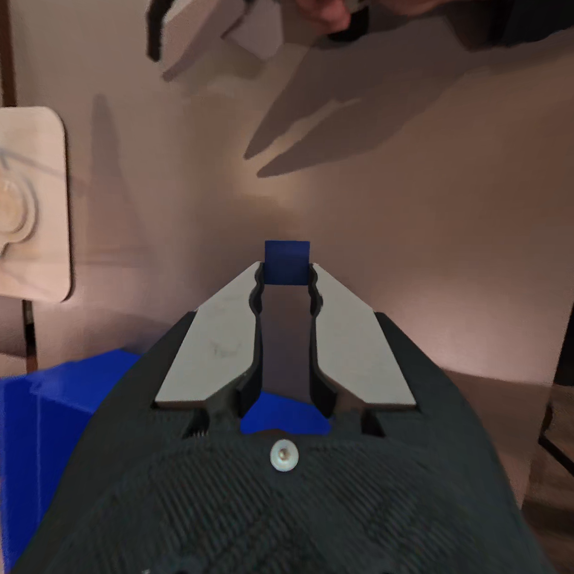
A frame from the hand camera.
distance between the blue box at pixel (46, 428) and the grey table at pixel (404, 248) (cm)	38.9
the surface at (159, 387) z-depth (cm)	6.7
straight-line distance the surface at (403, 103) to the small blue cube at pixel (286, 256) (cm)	18.2
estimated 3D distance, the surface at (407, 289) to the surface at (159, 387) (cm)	21.4
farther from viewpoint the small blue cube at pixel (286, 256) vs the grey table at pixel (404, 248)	grey table
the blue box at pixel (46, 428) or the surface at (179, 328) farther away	blue box at pixel (46, 428)
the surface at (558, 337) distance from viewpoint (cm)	20.0
